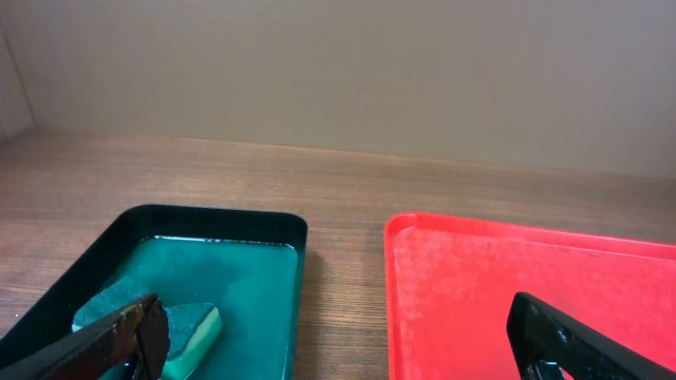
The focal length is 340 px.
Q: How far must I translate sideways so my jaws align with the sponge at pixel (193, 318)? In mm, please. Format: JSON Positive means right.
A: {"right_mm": -105}
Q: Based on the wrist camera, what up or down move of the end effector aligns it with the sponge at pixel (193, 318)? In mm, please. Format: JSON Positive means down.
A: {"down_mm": 120}
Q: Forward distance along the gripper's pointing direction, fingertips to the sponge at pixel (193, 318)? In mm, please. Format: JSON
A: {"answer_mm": 110}
